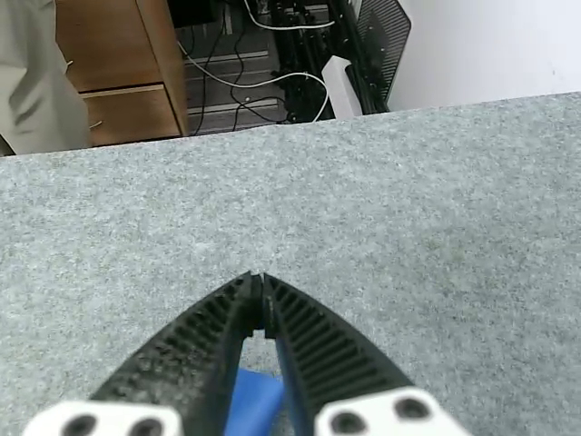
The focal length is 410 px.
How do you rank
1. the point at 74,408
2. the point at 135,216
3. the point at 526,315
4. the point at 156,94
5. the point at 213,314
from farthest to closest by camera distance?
1. the point at 156,94
2. the point at 135,216
3. the point at 526,315
4. the point at 213,314
5. the point at 74,408

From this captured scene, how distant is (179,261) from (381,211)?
15.2 cm

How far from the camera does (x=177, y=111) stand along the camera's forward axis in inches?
33.57

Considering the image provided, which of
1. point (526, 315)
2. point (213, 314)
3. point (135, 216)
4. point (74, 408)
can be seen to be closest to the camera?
point (74, 408)

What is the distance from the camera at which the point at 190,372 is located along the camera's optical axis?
0.088 metres

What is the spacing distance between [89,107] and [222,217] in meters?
0.610

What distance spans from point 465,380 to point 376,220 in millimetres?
116

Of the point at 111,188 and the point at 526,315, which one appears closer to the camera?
the point at 526,315

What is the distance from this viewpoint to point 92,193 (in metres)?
0.328

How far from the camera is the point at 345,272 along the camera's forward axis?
0.935ft

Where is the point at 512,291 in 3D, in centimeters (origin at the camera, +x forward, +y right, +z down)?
(28.0, 15.3, 5.3)

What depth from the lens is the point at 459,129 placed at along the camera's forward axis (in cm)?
32.5

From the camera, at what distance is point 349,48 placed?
33.24 inches

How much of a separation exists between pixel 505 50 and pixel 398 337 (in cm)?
39.0

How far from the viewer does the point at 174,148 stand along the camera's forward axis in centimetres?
33.8

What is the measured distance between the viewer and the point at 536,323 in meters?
0.270

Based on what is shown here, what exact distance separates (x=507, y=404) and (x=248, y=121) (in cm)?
75.1

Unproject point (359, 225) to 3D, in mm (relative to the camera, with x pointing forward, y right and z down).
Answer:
(299, 54, 9)

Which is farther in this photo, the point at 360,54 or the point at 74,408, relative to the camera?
the point at 360,54

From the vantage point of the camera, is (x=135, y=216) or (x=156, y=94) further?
(x=156, y=94)

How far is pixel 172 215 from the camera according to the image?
31.4 cm

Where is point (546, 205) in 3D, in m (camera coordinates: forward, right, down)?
(0.301, 0.189, -0.005)

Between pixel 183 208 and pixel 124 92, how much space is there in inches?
21.47
